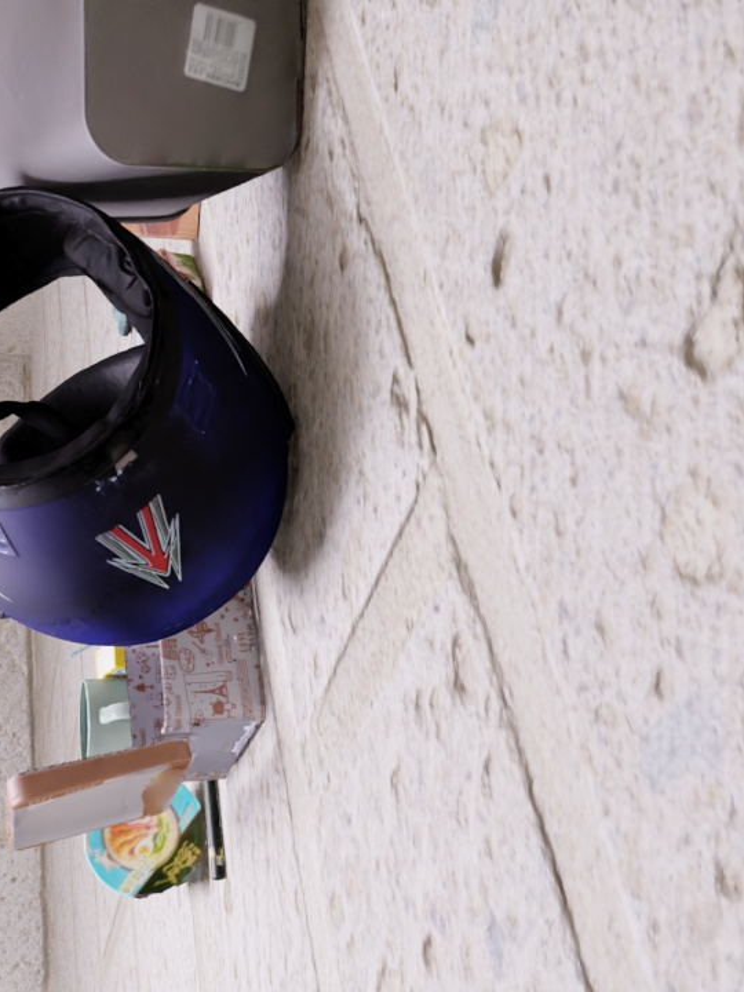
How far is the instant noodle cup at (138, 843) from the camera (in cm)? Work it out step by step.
Edge pixels: (88, 862), (202, 803)
Physical size ~ 12.0 cm
Apparent size = sqrt((202 - 88)**2 + (862 - 803)**2) = 128 px
Focal length ~ 1260 px
Distance from the camera = focal length * physical size / apparent size = 1260 * 12.0 / 128 = 118.1 cm
